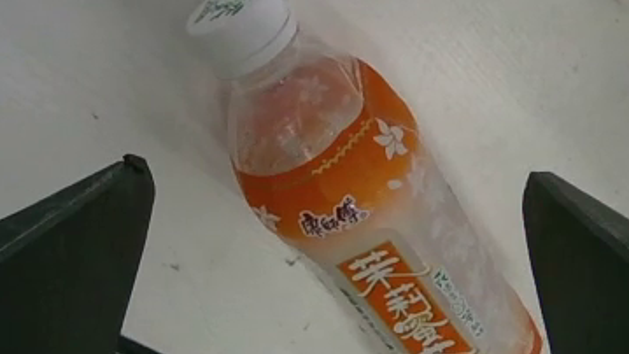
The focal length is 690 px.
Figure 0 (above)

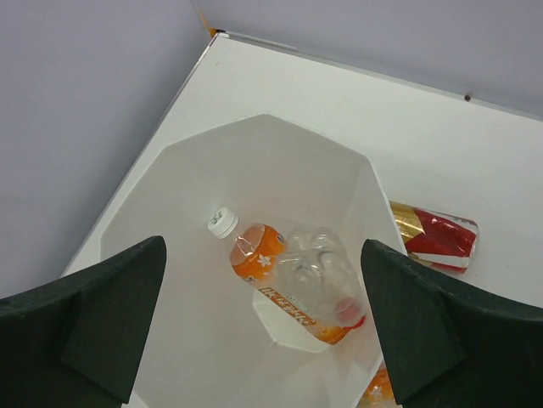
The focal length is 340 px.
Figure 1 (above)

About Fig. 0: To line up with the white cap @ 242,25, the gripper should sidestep left.
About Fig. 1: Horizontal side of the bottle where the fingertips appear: right
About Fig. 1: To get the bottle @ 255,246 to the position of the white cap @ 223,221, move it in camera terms 33 mm left, 26 mm up and 6 mm back.
